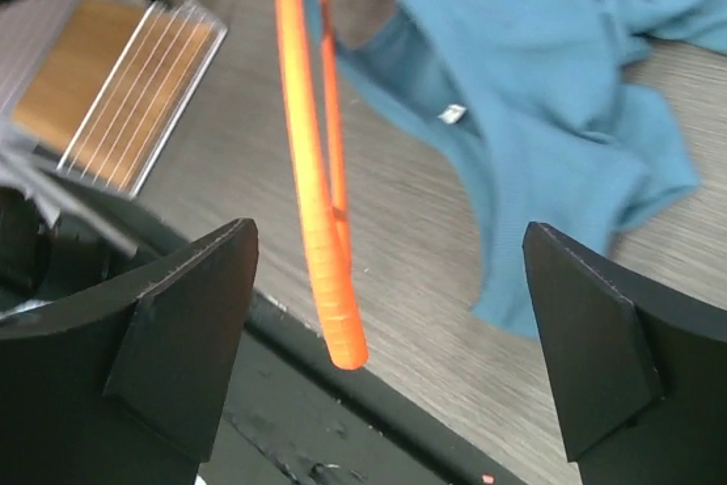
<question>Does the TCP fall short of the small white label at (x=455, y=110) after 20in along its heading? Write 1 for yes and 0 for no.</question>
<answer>0</answer>
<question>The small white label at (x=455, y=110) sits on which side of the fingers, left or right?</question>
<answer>Right.</answer>
